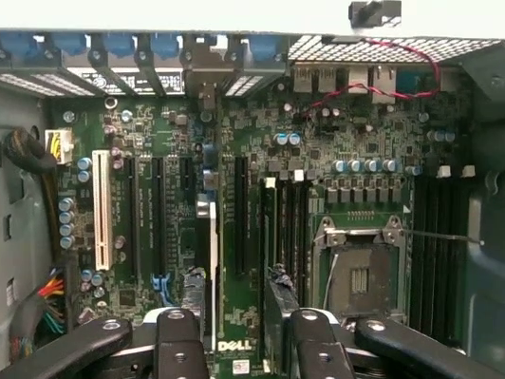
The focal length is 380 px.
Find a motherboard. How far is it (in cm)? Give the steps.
Position in the image: (245, 160)
Endpoints: (65, 251), (411, 223)
Size in the image = √((411 − 65)² + (251 − 223)²) = 347 px
Actual size ≈ 26.9 cm
Distance from the camera = focal length × actual size / size in the image = 380 × 26.9 / 347 = 29.5 cm
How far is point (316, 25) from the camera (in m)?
0.13
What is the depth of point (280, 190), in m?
0.28
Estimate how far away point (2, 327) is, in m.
0.21
